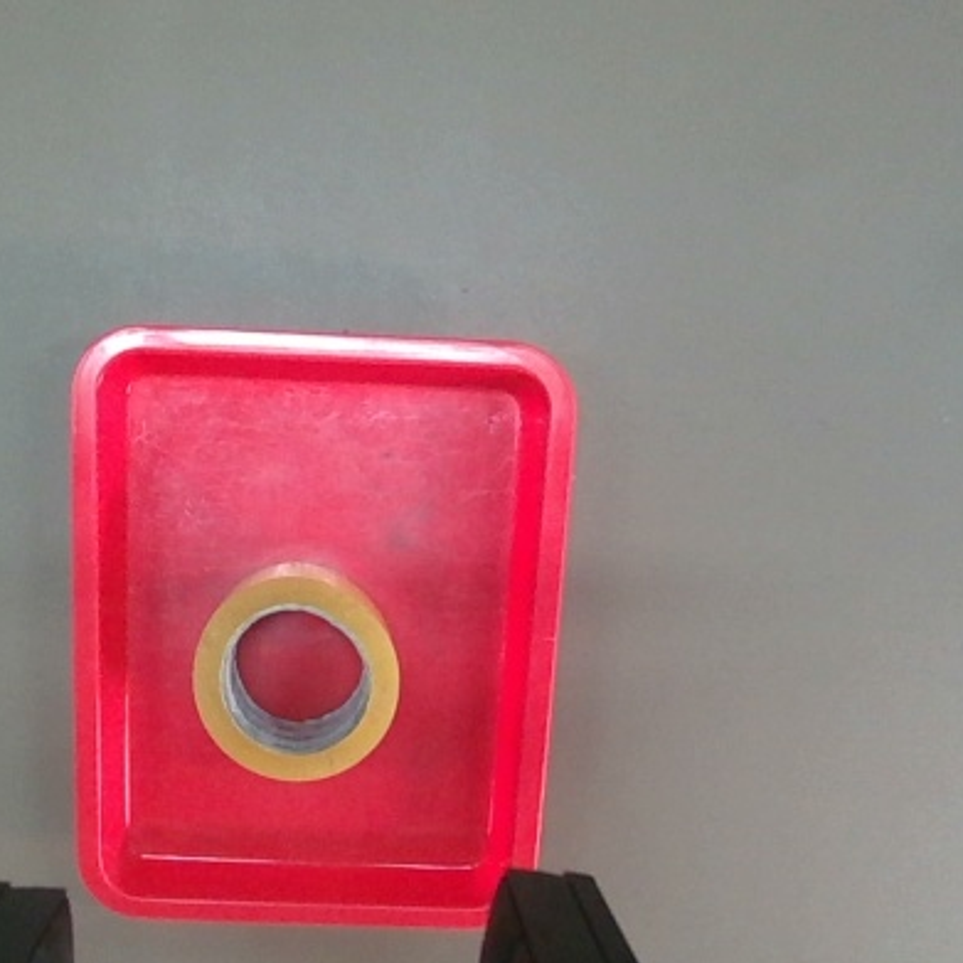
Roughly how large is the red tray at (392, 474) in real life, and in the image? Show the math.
True size ~ 32.7 cm
Edge pixels: (305, 920), (326, 339)
Apparent size = sqrt((326 - 305)**2 + (920 - 339)**2) = 581 px
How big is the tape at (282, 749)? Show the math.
True size ~ 11.6 cm
Edge pixels: (298, 565), (298, 779)
Apparent size = 779 - 565 = 214 px
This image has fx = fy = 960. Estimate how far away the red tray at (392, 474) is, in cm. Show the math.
Depth = focal length * true size / apparent size = 960 * 32.7 / 581 = 54.0 cm
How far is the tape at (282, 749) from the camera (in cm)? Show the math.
Depth = focal length * true size / apparent size = 960 * 11.6 / 214 = 52.0 cm
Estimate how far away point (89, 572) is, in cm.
51.7
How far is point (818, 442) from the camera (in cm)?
53.4
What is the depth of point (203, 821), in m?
0.572
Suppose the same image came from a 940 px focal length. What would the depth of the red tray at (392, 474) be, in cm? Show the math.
Depth = focal length * true size / apparent size = 940 * 32.7 / 581 = 52.9 cm
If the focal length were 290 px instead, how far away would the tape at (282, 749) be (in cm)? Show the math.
Depth = focal length * true size / apparent size = 290 * 11.6 / 214 = 15.7 cm
